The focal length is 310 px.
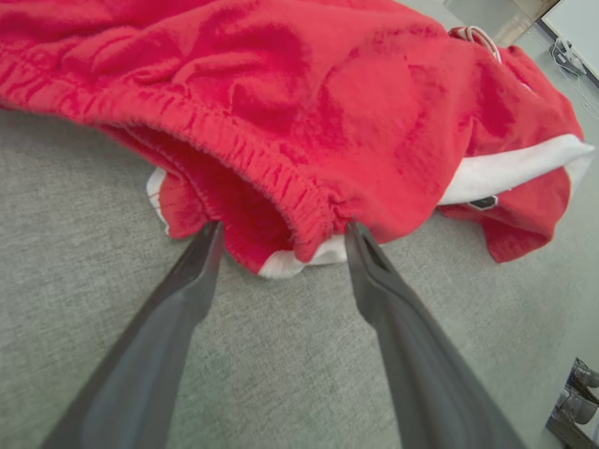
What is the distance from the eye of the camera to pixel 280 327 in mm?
119

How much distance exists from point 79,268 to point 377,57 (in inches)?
6.19

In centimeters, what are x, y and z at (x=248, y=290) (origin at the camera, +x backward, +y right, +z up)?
(-11.8, -2.0, -2.5)

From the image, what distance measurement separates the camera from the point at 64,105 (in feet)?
0.286

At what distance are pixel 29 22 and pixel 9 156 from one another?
45 millimetres

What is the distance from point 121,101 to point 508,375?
236 mm

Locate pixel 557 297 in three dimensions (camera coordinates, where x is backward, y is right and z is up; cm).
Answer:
(-24.5, 19.9, -5.6)

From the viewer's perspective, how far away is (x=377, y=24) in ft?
0.469

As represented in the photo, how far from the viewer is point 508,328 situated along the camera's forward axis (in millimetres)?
197

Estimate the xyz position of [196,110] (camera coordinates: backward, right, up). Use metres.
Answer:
(-0.089, -0.031, 0.035)

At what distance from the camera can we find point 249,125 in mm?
116

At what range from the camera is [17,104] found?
85 mm

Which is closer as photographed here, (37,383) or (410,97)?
(37,383)

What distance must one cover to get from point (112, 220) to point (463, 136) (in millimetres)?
171

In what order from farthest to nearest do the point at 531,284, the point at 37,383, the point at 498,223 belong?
the point at 531,284
the point at 498,223
the point at 37,383

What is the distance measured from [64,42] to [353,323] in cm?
15.2

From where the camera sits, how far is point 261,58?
0.112m

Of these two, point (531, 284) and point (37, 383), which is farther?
point (531, 284)

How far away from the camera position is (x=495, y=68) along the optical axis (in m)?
0.177

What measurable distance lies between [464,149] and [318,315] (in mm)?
114

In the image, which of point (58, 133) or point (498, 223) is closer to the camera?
point (58, 133)

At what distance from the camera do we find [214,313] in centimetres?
10.8

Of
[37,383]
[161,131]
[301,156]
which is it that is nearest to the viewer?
[37,383]
